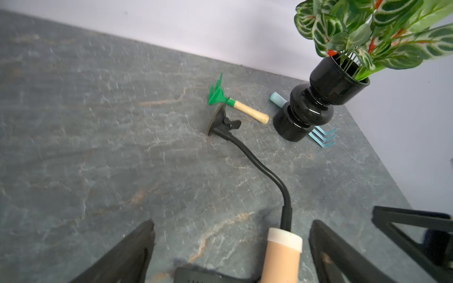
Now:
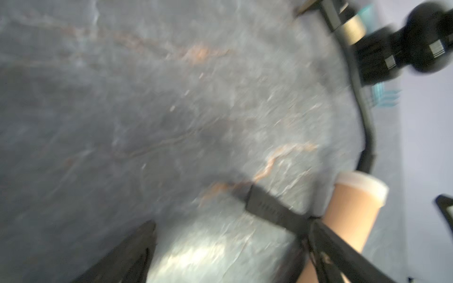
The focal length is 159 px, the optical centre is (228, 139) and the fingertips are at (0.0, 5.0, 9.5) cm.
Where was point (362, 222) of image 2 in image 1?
[284, 272]
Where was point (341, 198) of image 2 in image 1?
[268, 254]
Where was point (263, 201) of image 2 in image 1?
[191, 279]
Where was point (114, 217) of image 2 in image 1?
out of view
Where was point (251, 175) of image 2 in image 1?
[187, 258]
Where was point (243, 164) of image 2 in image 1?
[178, 253]
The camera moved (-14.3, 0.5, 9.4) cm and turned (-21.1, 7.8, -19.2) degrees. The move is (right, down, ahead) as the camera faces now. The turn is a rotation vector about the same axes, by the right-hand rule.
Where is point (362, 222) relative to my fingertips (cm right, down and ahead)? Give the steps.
Same point in image 1: (284, 272)
Lens distortion: small
Without the rotation = (284, 272) rotated by (21.1, -7.8, 19.2) degrees = (224, 197)
Parallax in x = 224 - 362 = -138 px
Pixels from centre = 224 - 228 = -4 px
Depth = (focal length · move right - pixels from centre · move ahead) / parallax = (159 · (-14.3) - (-4) · 9.4) / (-138) = (-2273.7 - (-37.6)) / (-138) = -2236.1 / (-138) = 16.2 cm
Right of the camera ≈ 13.6 cm
Down from the camera ≈ 7.9 cm
From the fingertips = (right, down, depth) - fingertips = (13.6, 7.9, 16.2) - (0.0, 5.0, 9.5) = (13.6, 2.9, 6.7) cm
Would the fingertips close on that exact spot? no
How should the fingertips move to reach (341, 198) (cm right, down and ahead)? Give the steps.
Same point in image 1: (268, 254)
Lens distortion: small
Without the rotation = (268, 254) rotated by (21.1, -7.8, 19.2) degrees = (217, 183)
Parallax in x = 217 - 341 = -124 px
Pixels from centre = 217 - 228 = -11 px
Depth = (focal length · move right - pixels from centre · move ahead) / parallax = (159 · (-14.3) - (-11) · 9.4) / (-124) = (-2273.7 - (-103.4)) / (-124) = -2170.3 / (-124) = 17.5 cm
Right of the camera ≈ 12.5 cm
Down from the camera ≈ 6.1 cm
From the fingertips = (right, down, depth) - fingertips = (12.5, 6.1, 17.5) - (0.0, 5.0, 9.5) = (12.5, 1.1, 8.0) cm
Would the fingertips close on that exact spot? no
